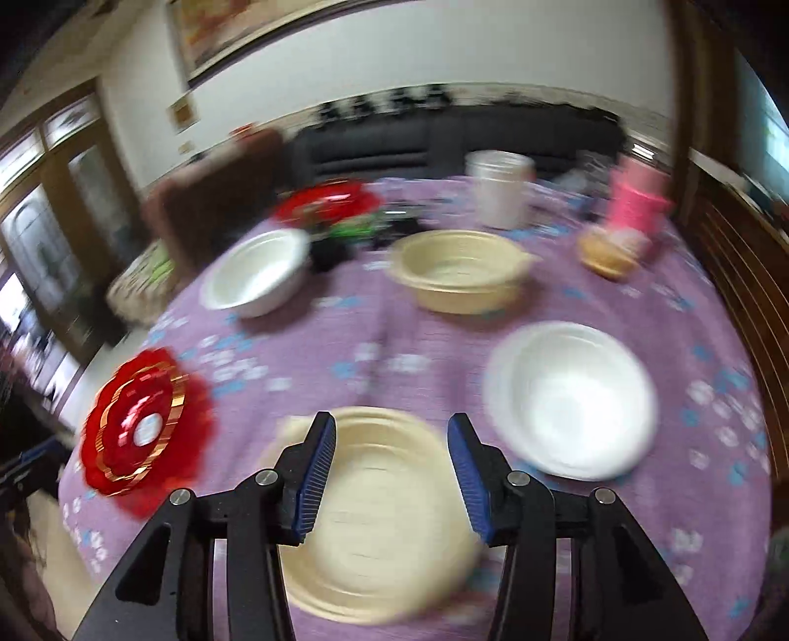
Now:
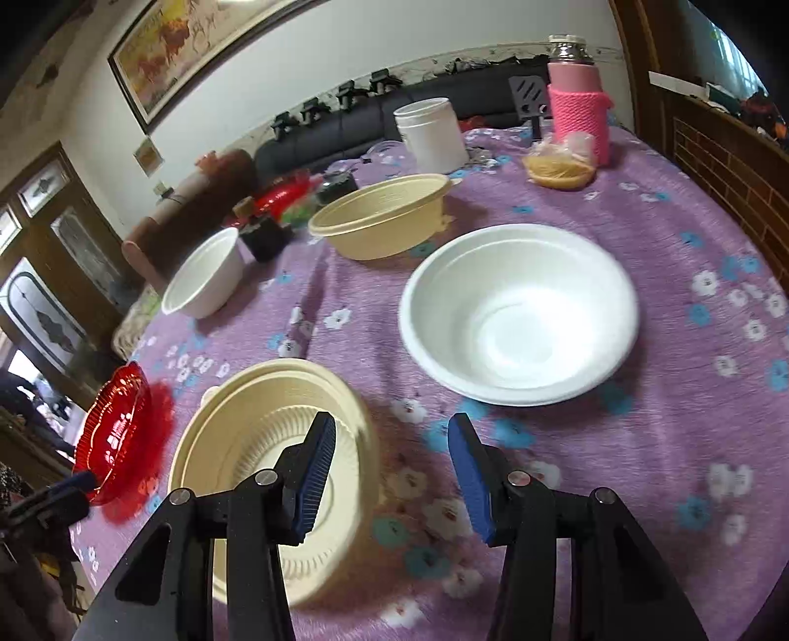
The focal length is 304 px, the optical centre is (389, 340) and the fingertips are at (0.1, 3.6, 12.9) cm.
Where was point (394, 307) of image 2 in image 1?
[465, 367]
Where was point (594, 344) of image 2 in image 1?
[617, 437]
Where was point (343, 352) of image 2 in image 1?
[414, 399]
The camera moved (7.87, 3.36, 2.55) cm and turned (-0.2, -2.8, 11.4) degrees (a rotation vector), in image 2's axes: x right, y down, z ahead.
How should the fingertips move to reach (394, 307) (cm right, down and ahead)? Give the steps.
Same point in image 1: (465, 367)
Lens distortion: small
With the camera's turn undone = (465, 367) rotated by (0.2, 2.8, -11.4) degrees = (485, 349)
Parallax in x = 485 - 394 = 91 px
Pixels from centre = 485 - 389 = 96 px
Depth = (focal length * move right - pixels from centre * move ahead) / parallax = (304 * 7.87 - 96 * 2.55) / 91 = (2392.48 - 244.8) / 91 = 2147.68 / 91 = 23.6 cm
Right of the camera = (x - centre x) * depth / focal length = (394 - 389) * 23.6 / 304 = 0.4 cm
Down from the camera = (y - centre y) * depth / focal length = (307 - 340) * 23.6 / 304 = -2.6 cm
Offset = (right, down, depth) - fingertips = (0.4, -2.6, 23.6) - (0.1, 3.6, 12.9) = (0.3, -6.2, 10.7) cm
Between the fingers? no
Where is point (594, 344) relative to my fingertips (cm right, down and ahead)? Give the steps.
Same point in image 1: (617, 437)
Lens distortion: too large to triangulate
Depth by eye ~ 13.8 cm
Right of the camera ~ 11.2 cm
Down from the camera ~ 0.2 cm
Offset = (right, down, depth) - fingertips = (11.2, 0.2, 13.8) - (0.1, 3.6, 12.9) = (11.1, -3.4, 0.9) cm
Between the fingers? no
